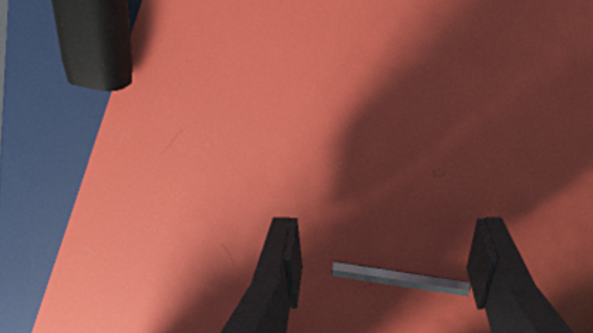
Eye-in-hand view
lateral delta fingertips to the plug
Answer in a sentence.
Seen from the wrist camera, the plug is offset from the fingertips by 8.1 centimetres to the left.
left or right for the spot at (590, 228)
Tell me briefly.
Measured against the claw, the spot at (590, 228) lies right.
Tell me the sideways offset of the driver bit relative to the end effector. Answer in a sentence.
The off-center distance of the driver bit from the gripper centerline is 0.8 centimetres to the right.
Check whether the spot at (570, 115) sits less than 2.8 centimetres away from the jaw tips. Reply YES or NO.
NO
